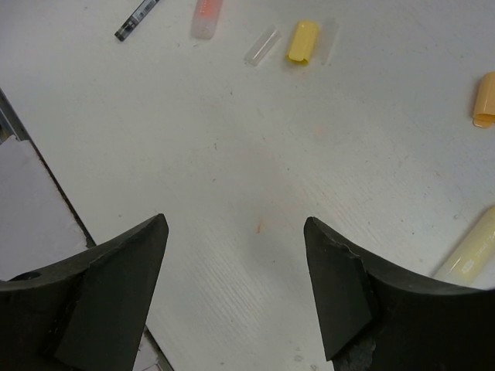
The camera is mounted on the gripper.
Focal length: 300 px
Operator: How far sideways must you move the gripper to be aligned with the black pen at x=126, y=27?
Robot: Just about 125 millimetres left.
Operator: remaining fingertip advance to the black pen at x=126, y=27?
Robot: It's 255 millimetres.
